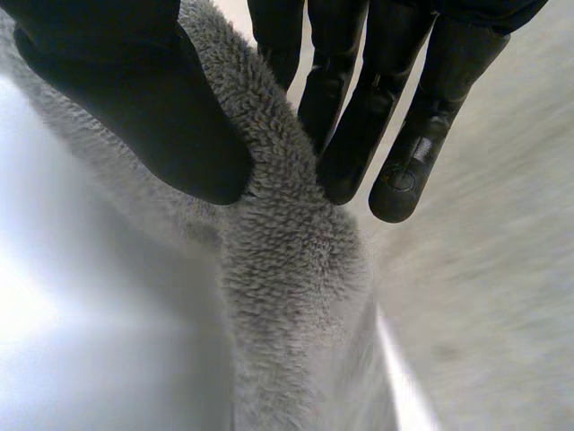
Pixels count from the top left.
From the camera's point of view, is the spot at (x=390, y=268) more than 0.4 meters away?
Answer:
Yes.
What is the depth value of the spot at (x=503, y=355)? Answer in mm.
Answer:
475 millimeters.
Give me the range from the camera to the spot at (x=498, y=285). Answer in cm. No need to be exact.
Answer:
49 centimeters.
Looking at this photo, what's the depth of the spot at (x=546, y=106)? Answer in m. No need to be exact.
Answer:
0.49 meters.
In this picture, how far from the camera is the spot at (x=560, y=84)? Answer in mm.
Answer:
481 millimeters.
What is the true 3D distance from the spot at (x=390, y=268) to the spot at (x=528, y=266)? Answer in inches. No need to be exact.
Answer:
8 inches.
